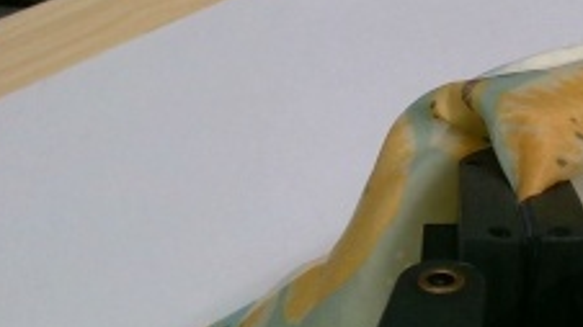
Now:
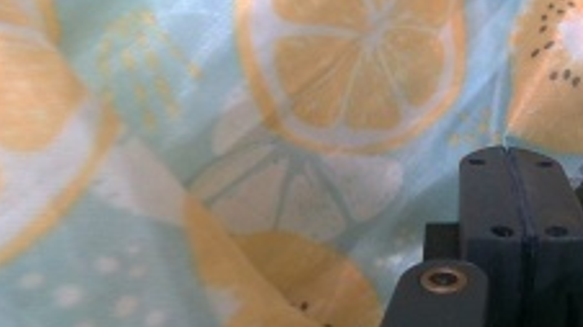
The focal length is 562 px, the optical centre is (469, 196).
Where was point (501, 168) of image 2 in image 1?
on the gripper
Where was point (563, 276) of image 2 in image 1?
on the gripper
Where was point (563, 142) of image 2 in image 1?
out of view
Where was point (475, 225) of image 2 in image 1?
on the gripper
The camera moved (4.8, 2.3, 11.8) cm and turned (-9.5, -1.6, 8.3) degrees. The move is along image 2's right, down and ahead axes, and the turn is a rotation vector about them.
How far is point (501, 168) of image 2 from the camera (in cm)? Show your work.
In image 1: it moves with the camera, so can't triangulate
Estimated depth ≈ 10.6 cm
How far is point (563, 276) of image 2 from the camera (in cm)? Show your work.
In image 1: it moves with the camera, so can't triangulate
Estimated depth ≈ 8.1 cm
